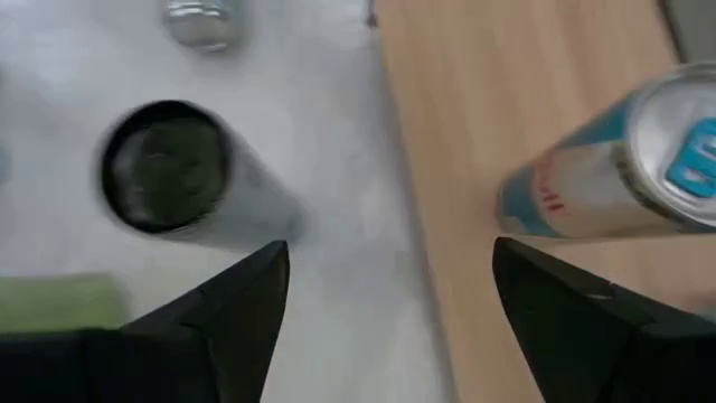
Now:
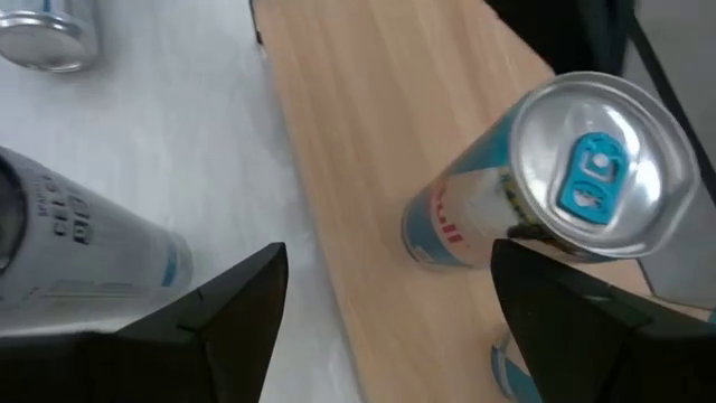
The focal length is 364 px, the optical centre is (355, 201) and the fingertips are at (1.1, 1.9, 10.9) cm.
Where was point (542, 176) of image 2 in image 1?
[655, 154]
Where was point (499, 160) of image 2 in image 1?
[614, 135]
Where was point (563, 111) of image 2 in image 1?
[684, 97]
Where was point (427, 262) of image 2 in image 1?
[519, 233]
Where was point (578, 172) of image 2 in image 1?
[692, 152]
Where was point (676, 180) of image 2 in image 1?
out of view
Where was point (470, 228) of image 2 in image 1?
[573, 197]
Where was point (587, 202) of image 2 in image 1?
[697, 178]
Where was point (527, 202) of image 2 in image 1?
[638, 174]
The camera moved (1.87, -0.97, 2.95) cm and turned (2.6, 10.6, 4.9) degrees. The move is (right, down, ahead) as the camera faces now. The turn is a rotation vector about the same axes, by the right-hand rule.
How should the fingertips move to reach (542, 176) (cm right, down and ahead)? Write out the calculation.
Match in image 1: (655, 154)
Lens distortion: small
Corrected for the turn = (655, 154) rotated by (-2.6, -10.6, -4.9) degrees = (551, 156)
Parallax in y = 156 − 176 = -20 px
Pixels from centre = 156 − 201 = -45 px
Depth = (focal length × move down − pixels from centre × move ahead) ÷ parallax = (364 × (-0.97) − (-45) × 2.95) ÷ (-20) = (-353.08 − (-132.75)) ÷ (-20) = -220.33 ÷ (-20) = 11.0 cm
Right of the camera = (x − centre x) × depth ÷ focal length = (542 − 355) × 11.0 ÷ 364 = 5.7 cm
Down from the camera = (y − centre y) × depth ÷ focal length = (176 − 201) × 11.0 ÷ 364 = -0.8 cm
From the fingertips = (right, down, depth) − fingertips = (5.7, -0.8, 11.0) − (1.1, 1.9, 10.9) = (4.6, -2.7, 0.1) cm
Between the fingers? no
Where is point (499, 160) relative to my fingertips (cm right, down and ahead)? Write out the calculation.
Match in image 1: (614, 135)
Lens distortion: small, but the parallax is too slight for a reliable depth
Estimated depth ≈ 10.6 cm
Right of the camera = (x − centre x) × depth ÷ focal length = (499 − 355) × 10.6 ÷ 364 = 4.2 cm
Down from the camera = (y − centre y) × depth ÷ focal length = (160 − 201) × 10.6 ÷ 364 = -1.2 cm
From the fingertips = (right, down, depth) − fingertips = (4.2, -1.2, 10.6) − (1.1, 1.9, 10.9) = (3.1, -3.1, -0.3) cm
Between the fingers? no
